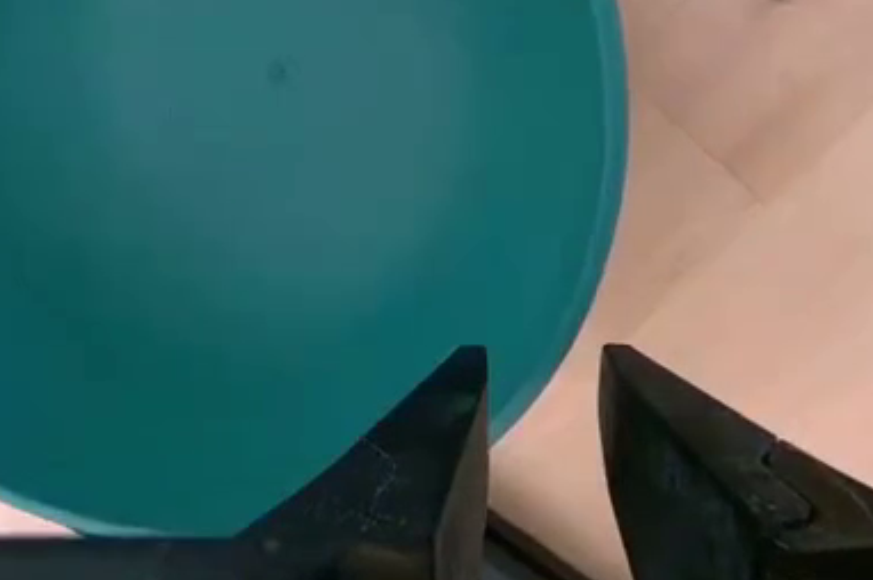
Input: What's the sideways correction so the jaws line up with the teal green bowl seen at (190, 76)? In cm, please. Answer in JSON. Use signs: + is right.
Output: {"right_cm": -8.0}
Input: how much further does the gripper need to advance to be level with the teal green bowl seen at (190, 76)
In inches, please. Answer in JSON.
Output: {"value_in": 3.0}
